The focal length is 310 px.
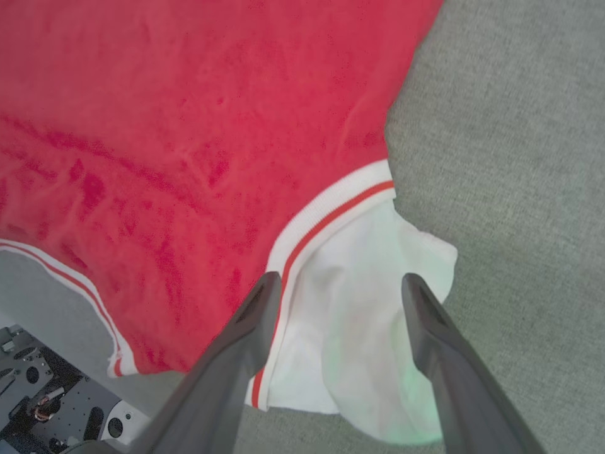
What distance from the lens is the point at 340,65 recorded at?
157 mm

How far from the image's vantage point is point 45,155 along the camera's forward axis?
206 millimetres

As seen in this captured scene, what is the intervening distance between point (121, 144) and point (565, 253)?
0.238 m

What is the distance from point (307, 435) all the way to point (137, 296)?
0.119 m

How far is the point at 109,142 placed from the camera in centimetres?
19.0

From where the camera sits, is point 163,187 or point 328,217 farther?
point 163,187

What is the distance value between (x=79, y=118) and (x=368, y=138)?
0.574 ft

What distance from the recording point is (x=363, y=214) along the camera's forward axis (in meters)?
0.142

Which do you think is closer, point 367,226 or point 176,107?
point 367,226

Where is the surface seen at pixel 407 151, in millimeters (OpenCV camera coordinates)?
(51, -37, 146)

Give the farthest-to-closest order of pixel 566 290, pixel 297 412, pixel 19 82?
1. pixel 19 82
2. pixel 297 412
3. pixel 566 290

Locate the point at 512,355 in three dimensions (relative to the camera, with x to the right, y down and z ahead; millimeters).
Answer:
(96, 59, 132)

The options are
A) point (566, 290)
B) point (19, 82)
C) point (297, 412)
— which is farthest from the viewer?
point (19, 82)

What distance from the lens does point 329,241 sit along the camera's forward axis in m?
0.144

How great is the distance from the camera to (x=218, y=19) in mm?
176

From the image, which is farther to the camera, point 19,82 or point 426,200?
point 19,82

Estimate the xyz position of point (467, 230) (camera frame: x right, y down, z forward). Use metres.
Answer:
(0.077, 0.002, 0.138)

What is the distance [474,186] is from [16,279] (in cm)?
30.1

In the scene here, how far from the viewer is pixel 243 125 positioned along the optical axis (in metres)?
0.171

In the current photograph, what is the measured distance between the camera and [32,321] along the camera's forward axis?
0.226m

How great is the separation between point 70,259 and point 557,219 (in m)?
0.263

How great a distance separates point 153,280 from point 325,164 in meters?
0.113

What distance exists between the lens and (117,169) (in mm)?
190
